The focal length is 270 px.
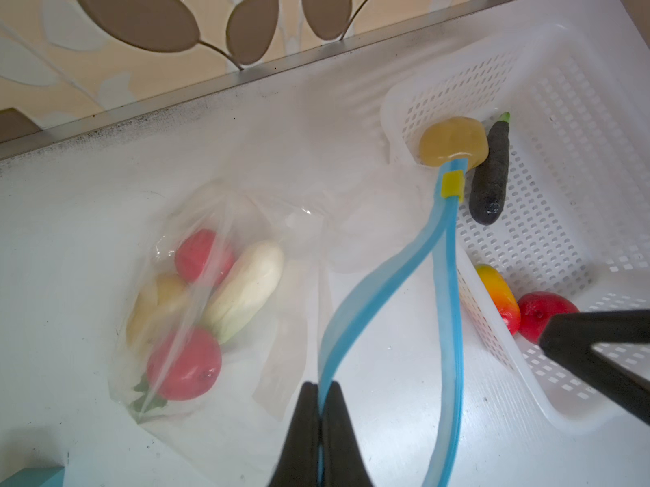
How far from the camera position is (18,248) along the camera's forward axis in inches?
12.62

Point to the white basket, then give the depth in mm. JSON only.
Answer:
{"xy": [565, 84], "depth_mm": 331}

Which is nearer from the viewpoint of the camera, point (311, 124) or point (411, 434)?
point (411, 434)

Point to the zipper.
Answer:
(452,295)

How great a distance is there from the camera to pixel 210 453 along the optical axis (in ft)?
0.99

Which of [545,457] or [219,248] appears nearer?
[219,248]

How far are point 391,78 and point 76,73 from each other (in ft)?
1.32

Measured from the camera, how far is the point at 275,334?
1.077 feet

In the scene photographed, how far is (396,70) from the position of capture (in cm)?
40.3

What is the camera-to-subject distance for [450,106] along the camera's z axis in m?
0.34

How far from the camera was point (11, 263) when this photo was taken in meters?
0.32

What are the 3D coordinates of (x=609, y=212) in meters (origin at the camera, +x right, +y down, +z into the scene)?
(0.354, -0.036, 0.341)

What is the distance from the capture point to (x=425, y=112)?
0.33 metres

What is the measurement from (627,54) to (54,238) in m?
0.88

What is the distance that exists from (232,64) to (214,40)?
42 millimetres

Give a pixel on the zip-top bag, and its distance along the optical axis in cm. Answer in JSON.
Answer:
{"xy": [202, 202], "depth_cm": 34.7}

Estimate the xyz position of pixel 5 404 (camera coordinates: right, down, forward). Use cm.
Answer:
(-35.1, 16.5, 29.4)

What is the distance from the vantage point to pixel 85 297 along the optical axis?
0.32 meters

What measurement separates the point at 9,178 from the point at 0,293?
0.438ft

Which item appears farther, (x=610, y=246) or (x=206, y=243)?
(x=610, y=246)
